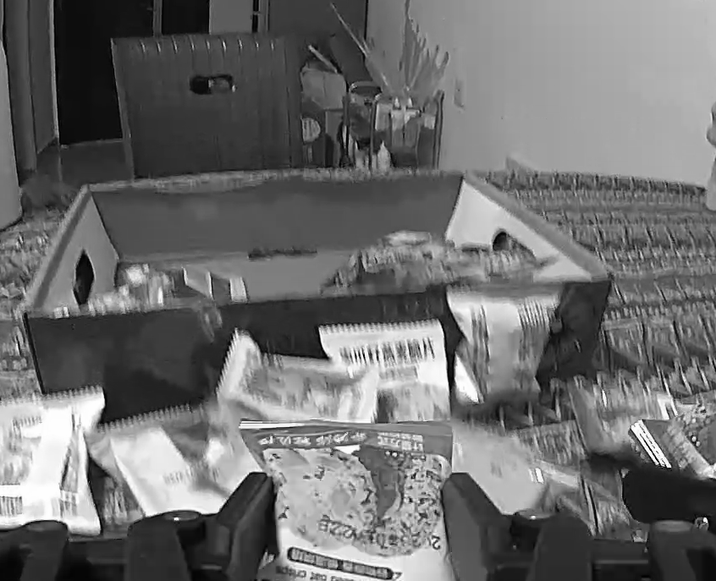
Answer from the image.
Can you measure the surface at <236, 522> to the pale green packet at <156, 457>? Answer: 14.4 centimetres
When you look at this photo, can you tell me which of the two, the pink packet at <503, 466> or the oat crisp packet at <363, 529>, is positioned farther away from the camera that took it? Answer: The pink packet
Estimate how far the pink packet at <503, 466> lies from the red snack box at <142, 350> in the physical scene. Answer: 17.8 centimetres
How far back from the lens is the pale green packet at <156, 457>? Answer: 24.0 centimetres
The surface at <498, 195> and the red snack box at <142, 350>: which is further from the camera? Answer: The surface at <498, 195>
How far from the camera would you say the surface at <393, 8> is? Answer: 262.1 centimetres
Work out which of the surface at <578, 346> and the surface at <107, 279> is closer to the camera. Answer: The surface at <578, 346>
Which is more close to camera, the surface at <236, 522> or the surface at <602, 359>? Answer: The surface at <236, 522>
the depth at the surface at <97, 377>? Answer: 29.8 centimetres
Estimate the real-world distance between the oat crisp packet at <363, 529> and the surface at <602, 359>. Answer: 30.7 centimetres
